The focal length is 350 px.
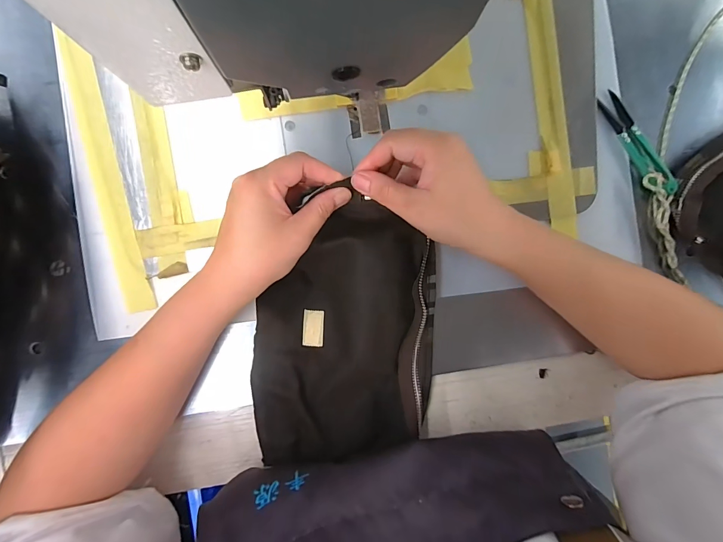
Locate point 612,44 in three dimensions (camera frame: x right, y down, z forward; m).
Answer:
(0.228, -0.205, 0.315)

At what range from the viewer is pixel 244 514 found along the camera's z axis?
234 mm

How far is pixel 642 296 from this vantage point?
0.836 feet

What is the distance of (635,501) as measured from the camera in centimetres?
23.2

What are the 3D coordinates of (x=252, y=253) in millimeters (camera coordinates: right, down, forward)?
(-75, -12, 238)

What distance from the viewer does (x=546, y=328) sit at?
0.36m

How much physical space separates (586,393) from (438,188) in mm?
259

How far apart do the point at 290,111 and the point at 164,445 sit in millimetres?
309

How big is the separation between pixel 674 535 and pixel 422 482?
14.5cm

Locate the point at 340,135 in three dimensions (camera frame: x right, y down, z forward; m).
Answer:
(-0.019, -0.118, 0.305)

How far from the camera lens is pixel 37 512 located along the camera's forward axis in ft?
0.75

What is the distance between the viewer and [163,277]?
0.29 meters

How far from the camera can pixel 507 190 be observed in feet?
1.02

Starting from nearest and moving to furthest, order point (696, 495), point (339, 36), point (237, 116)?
point (339, 36) < point (696, 495) < point (237, 116)

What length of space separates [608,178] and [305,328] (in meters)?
0.30

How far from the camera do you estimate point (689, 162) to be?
31.1cm

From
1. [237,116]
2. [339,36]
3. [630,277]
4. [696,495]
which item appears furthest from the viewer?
[237,116]

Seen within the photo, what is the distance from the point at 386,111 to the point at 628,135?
0.716 ft

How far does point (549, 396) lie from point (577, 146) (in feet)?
0.76

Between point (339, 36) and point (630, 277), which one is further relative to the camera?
point (630, 277)

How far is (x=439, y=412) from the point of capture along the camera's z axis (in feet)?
1.06

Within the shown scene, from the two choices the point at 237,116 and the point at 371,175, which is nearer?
the point at 371,175

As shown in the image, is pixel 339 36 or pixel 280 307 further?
pixel 280 307
